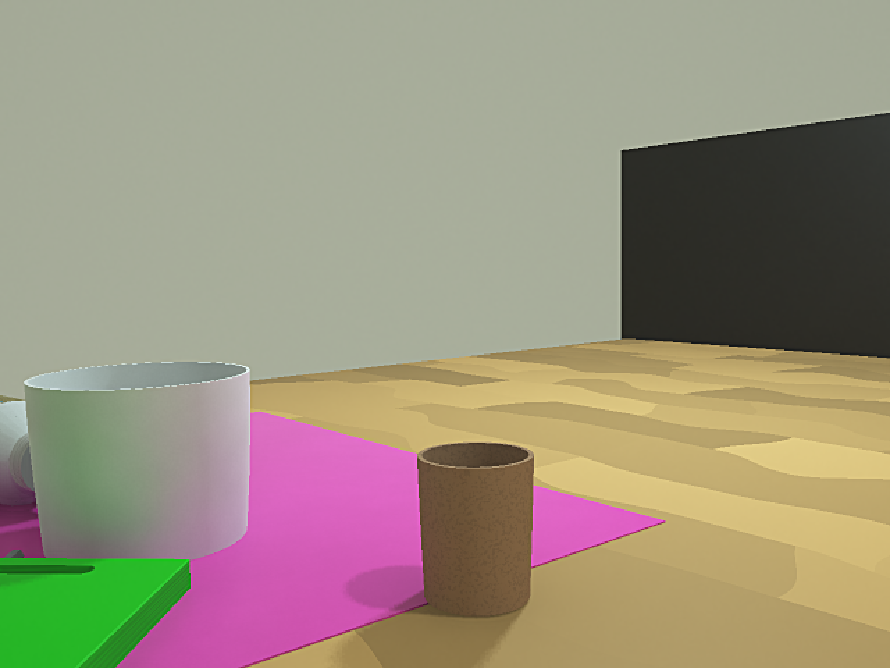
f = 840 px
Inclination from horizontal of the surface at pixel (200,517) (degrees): 86 degrees
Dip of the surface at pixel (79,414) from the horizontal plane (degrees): 89 degrees
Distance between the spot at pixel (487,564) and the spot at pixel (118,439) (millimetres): 147 mm
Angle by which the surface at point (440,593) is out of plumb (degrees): 2 degrees
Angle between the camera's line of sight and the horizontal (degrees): 5 degrees
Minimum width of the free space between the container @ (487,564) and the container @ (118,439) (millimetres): 91 mm
